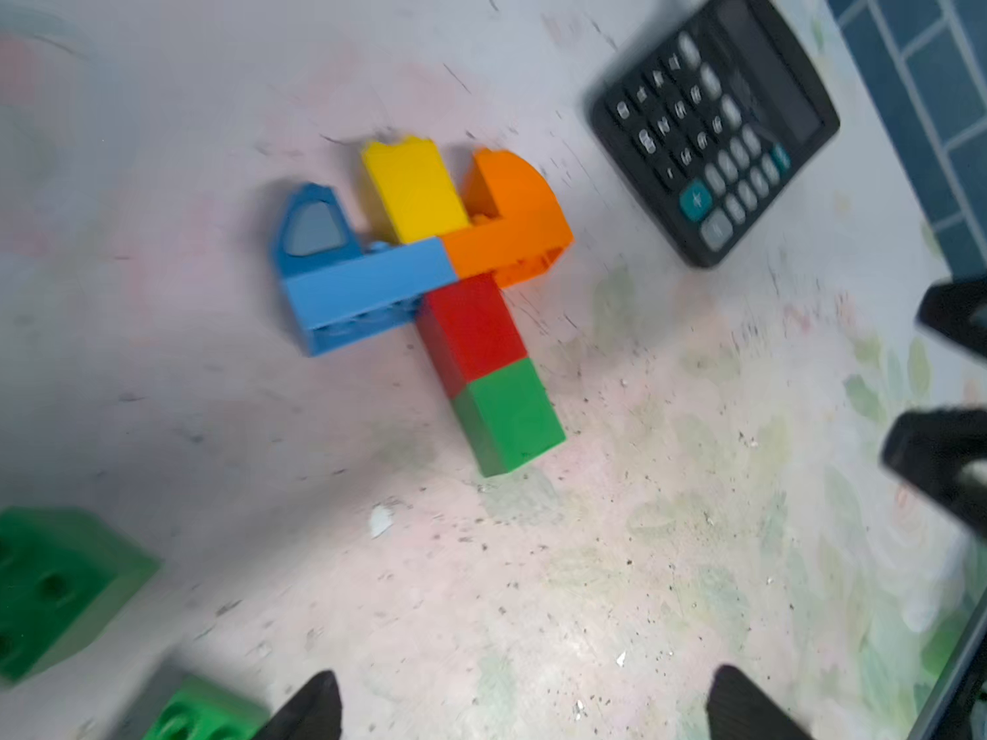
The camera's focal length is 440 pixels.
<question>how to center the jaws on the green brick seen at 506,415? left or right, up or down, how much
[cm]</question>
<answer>0.7 cm to the left and 0.8 cm up</answer>
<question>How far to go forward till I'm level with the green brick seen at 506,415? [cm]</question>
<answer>Around 10.2 cm</answer>
